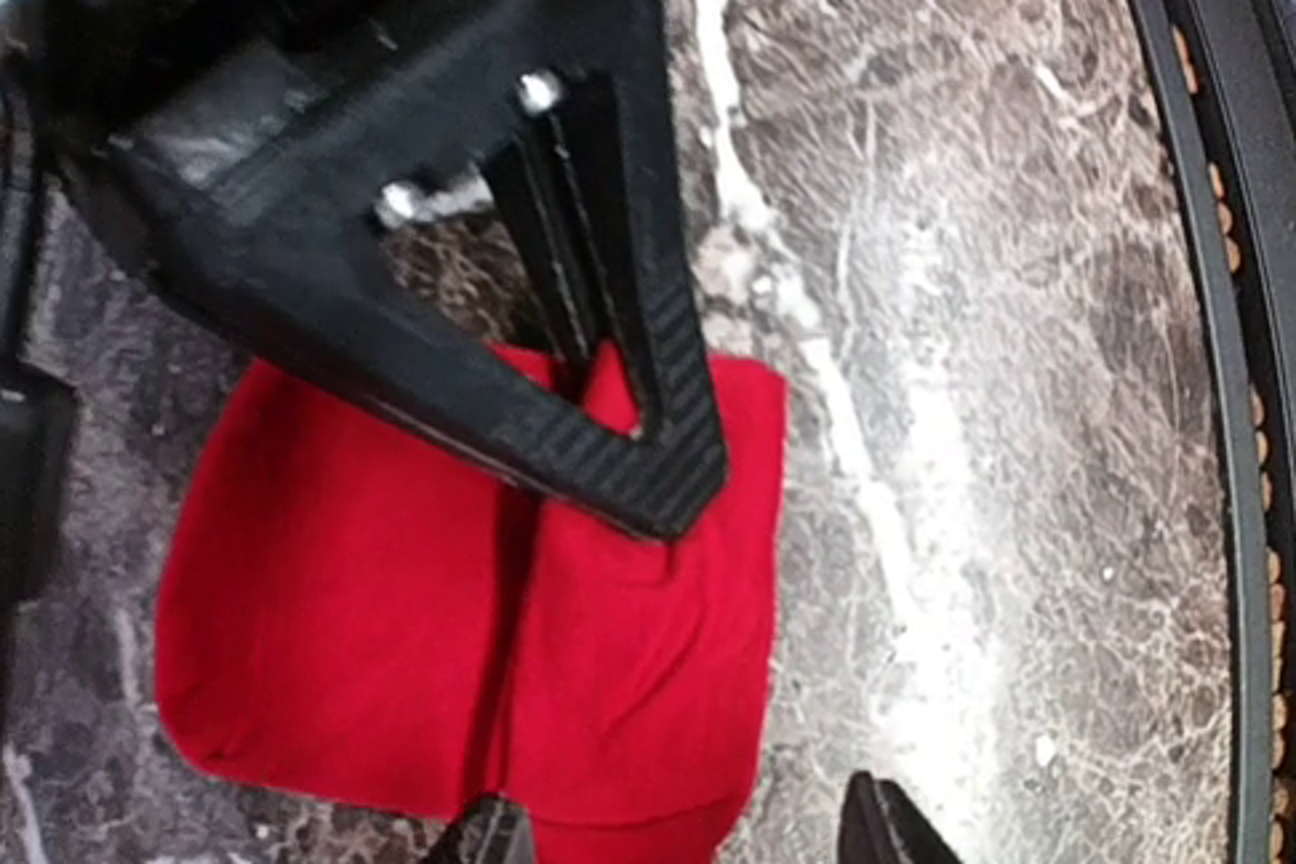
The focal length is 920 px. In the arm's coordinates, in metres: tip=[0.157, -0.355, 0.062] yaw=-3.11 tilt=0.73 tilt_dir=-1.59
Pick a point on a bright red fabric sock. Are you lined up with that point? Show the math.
Bright red fabric sock: pixel (401, 633)
Where the gripper would land if it went straight down: (675, 782)
Gap right in the image ≈ -0.042 m
Gap up in the image ≈ 0.020 m
Image right, in the arm's axes = (cos(yaw), sin(yaw)) = (cos(-3.11), sin(-3.11)) = (-1.000, -0.032)
Image up, in the arm's axes = (-sin(yaw), cos(yaw)) = (0.032, -1.000)
Move = gap right × image right + gap up × image up = -0.042 × (-1.000, -0.032) + 0.020 × (0.032, -1.000) = (0.043, -0.019) m
Target = tip + move = (0.157, -0.355) + (0.043, -0.019) = (0.200, -0.374) m
Length of the move = √(0.043² + (-0.019)²) = 0.047 m
Lined up (within 0.02 m)? 0.047 ≥ 0.02, so no
